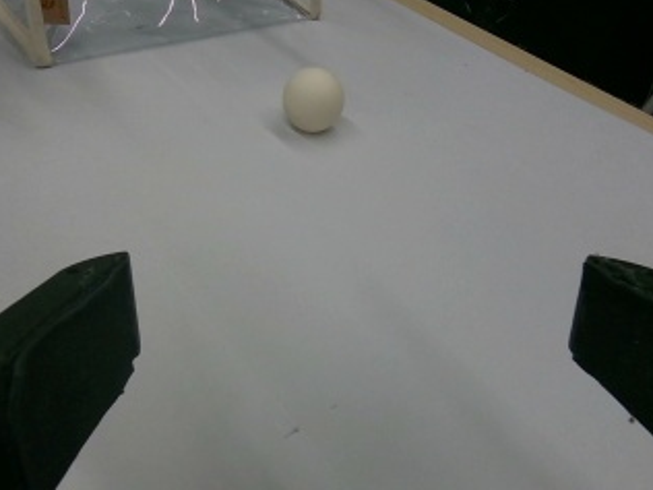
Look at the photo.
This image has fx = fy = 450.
[request] Does a 2 centimeters opening suffice to grasp the white ball at (x=315, y=92) across its width?
a) No
b) Yes
[reply] a
